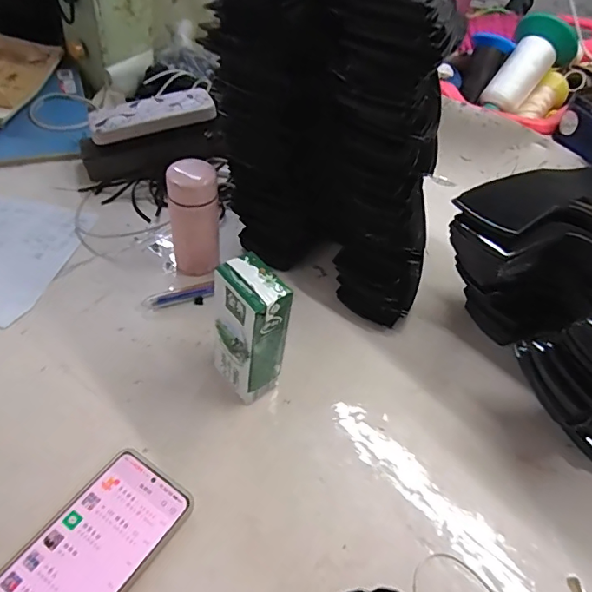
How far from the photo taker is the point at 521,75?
0.665m

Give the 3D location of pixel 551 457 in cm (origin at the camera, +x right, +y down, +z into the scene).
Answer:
(22.9, 14.5, 43.9)

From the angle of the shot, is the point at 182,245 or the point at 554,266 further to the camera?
the point at 182,245

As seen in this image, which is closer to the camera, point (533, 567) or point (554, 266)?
point (533, 567)

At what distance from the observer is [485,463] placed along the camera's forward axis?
17.01 inches

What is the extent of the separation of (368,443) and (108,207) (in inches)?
16.87

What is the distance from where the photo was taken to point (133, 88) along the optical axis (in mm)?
749

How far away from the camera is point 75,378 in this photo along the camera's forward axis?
44.6 cm

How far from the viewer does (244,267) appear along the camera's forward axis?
0.376 metres

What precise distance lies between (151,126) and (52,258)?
0.206m

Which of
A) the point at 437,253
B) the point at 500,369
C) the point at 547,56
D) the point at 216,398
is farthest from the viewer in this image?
the point at 547,56

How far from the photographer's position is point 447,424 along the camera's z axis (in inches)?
17.93

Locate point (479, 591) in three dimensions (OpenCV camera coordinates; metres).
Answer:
(0.135, 0.218, 0.361)

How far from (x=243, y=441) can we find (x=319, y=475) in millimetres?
72

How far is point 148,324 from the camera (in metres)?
0.499

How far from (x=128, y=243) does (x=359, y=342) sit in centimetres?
29.2

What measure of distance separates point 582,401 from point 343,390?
0.639ft

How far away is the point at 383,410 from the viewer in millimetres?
454

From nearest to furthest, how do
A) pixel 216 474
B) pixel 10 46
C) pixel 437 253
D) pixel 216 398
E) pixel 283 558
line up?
pixel 283 558, pixel 216 474, pixel 216 398, pixel 437 253, pixel 10 46

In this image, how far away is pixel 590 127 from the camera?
1.921 ft

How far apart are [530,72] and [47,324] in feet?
2.223

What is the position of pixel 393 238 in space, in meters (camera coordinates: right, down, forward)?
(0.097, -0.058, 0.489)

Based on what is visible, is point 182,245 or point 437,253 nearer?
point 182,245
